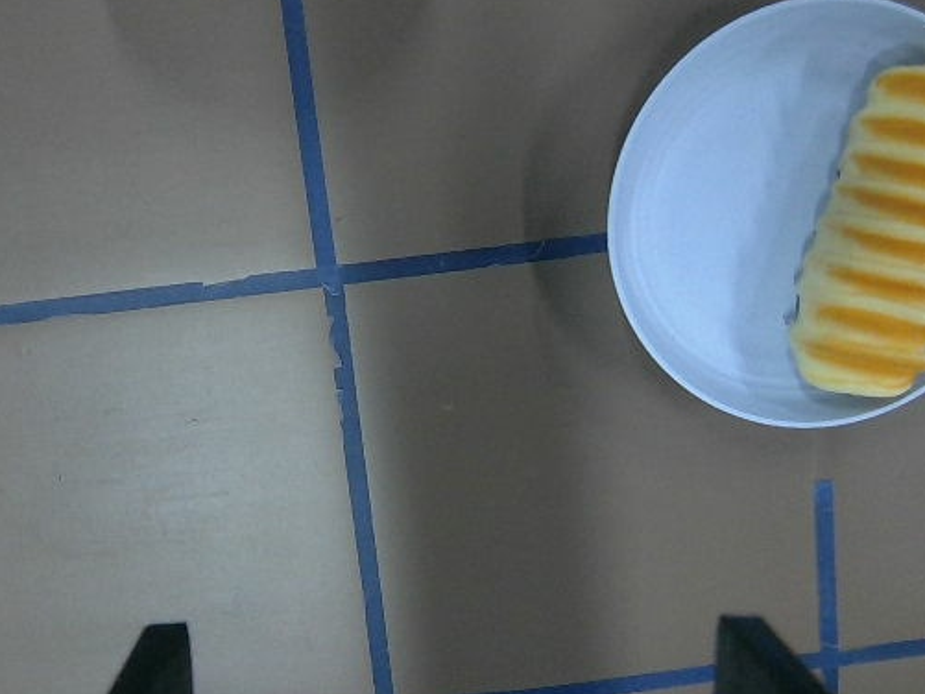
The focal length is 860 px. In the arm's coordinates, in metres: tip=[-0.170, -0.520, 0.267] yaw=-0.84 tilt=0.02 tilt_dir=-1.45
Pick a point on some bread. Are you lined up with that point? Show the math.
Bread: pixel (879, 279)
Where the gripper would land: (401, 376)
Gap right in the image ≈ 0.214 m
Gap up in the image ≈ 0.047 m
Image right, in the arm's axes = (cos(yaw), sin(yaw)) = (cos(-0.84), sin(-0.84)) = (0.667, -0.745)
Image up, in the arm's axes = (-sin(yaw), cos(yaw)) = (0.745, 0.667)
Move = gap right · image right + gap up · image up = 0.214 · (0.667, -0.745) + 0.047 · (0.745, 0.667) = (0.178, -0.128) m
Target = tip + move = (-0.170, -0.520) + (0.178, -0.128) = (0.008, -0.648) m
Length of the move = √(0.178² + (-0.128)²) = 0.219 m
Lined up (within 0.02 m)? 0.219 ≥ 0.02, so no
